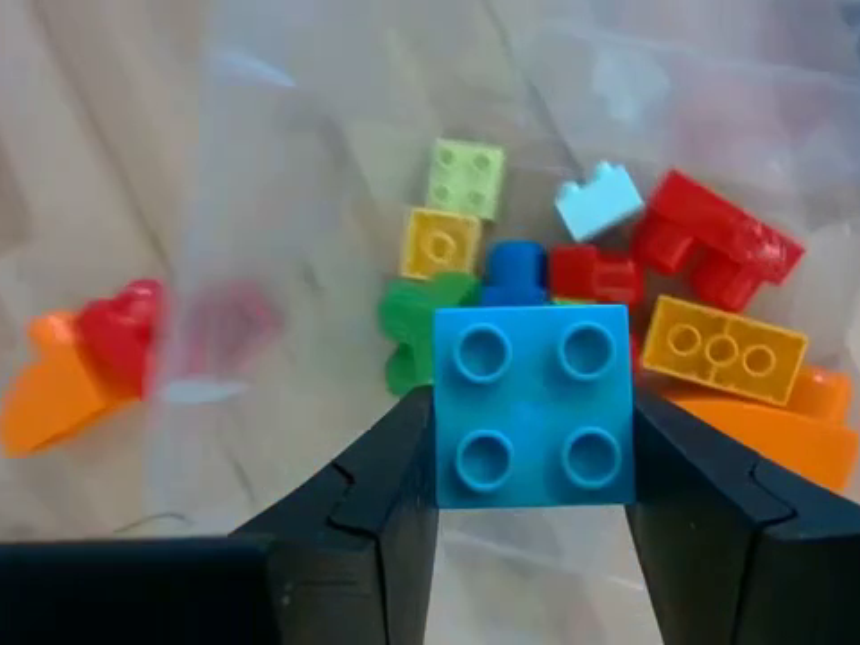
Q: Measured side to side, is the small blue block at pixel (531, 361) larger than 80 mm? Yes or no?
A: No.
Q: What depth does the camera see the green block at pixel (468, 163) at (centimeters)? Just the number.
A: 26.1
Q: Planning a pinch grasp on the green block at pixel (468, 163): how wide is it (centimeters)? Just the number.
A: 3.2
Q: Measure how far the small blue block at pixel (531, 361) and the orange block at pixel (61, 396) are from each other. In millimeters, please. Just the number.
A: 293
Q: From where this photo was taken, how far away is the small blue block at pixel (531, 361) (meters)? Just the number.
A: 0.093
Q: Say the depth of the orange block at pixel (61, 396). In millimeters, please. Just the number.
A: 288
